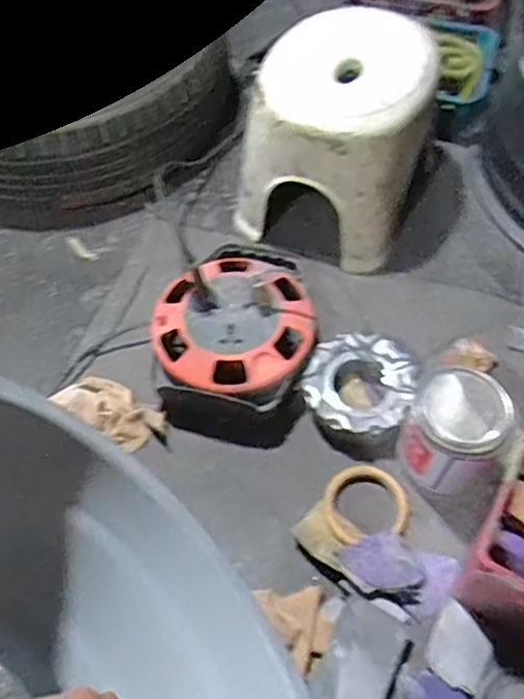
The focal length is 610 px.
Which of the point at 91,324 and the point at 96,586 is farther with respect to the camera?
the point at 91,324

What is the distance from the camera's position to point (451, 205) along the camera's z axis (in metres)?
0.936

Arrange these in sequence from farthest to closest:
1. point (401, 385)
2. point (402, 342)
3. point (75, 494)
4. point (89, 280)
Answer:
point (89, 280), point (402, 342), point (401, 385), point (75, 494)

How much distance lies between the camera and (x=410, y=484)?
713mm

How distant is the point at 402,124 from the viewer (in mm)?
712

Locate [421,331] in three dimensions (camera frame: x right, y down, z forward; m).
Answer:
(0.206, -0.024, 0.793)

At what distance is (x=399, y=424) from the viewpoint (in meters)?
0.695

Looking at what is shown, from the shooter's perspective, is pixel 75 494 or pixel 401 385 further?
pixel 401 385

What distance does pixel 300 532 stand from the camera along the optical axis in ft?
2.219

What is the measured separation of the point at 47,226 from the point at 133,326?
0.783 feet

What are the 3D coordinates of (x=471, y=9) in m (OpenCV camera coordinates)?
(0.393, -0.636, 1.134)

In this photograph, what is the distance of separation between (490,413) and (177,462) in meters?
0.363

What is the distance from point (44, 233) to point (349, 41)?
1.711 feet

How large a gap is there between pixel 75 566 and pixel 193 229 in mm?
532

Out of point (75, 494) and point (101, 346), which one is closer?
point (75, 494)

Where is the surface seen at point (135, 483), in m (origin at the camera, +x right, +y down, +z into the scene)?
(-0.112, 0.118, 0.545)

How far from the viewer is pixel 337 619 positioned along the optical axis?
2.050 feet

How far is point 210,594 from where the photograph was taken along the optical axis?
1.784 ft

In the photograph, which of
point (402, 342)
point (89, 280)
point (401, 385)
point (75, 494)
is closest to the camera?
point (75, 494)

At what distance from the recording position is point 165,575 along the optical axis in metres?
0.551

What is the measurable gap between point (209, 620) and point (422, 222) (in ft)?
2.312

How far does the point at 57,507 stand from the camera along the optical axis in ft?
1.755

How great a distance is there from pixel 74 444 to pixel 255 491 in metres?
0.268
